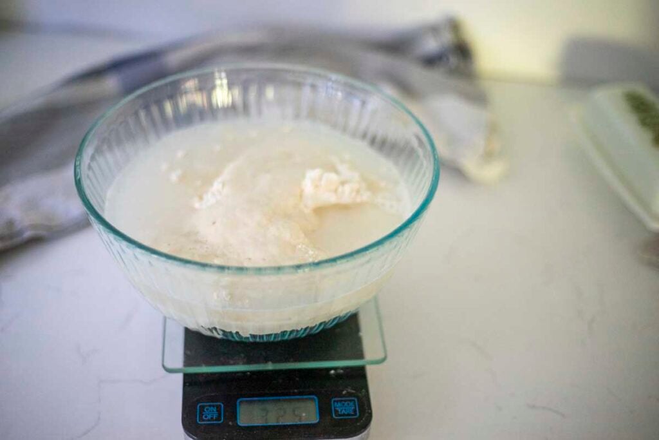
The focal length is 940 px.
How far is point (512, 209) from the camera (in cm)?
80.9
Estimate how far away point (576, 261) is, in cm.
76.6
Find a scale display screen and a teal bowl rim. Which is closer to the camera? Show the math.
Scale display screen: at (277, 410), depth ≈ 61.1 cm
Teal bowl rim: at (257, 268), depth ≈ 53.9 cm
Comparison: 53.9 < 61.1
Answer: teal bowl rim
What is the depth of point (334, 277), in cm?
56.3
